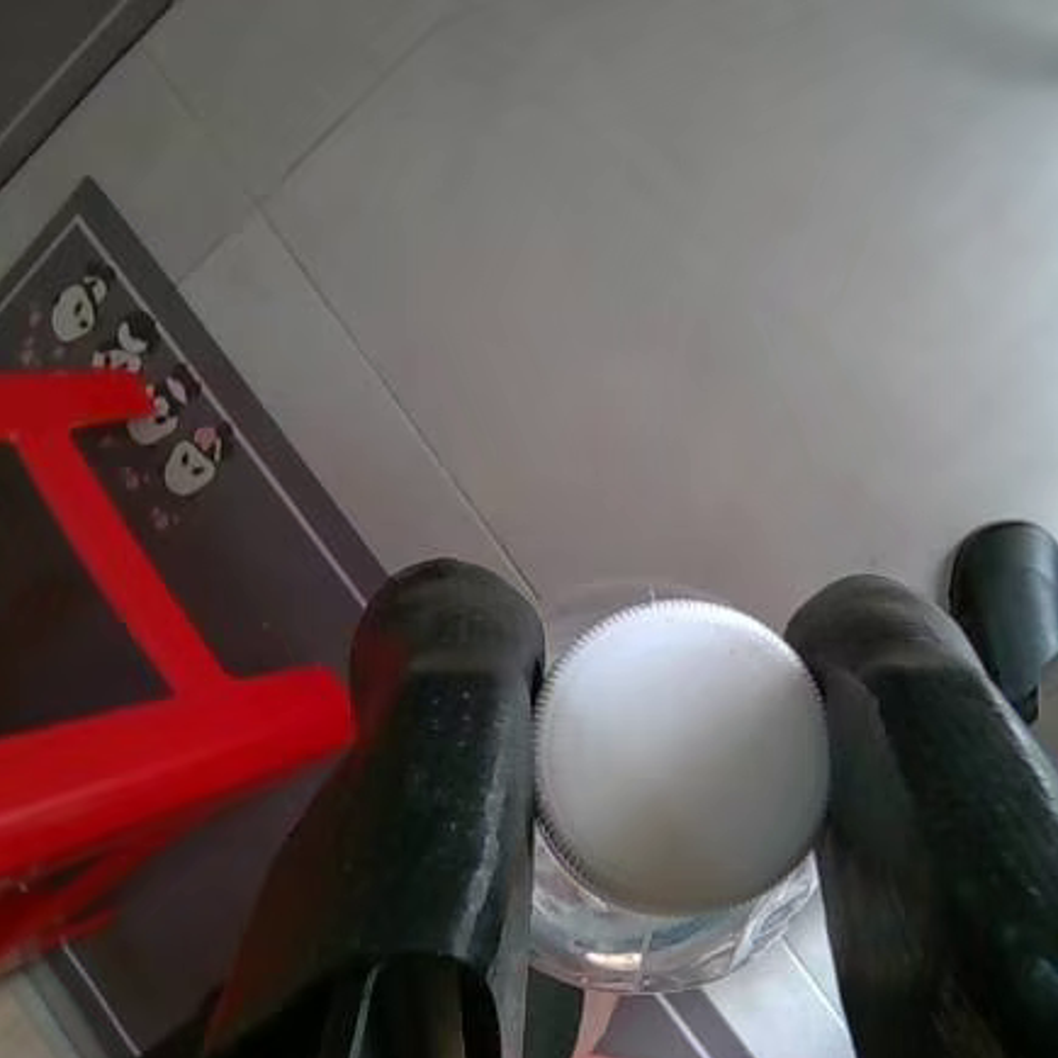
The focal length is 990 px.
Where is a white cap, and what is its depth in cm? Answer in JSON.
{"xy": [682, 760], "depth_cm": 8.4}
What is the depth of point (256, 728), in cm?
61.1
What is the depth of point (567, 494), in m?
0.68
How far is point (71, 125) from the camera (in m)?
0.75
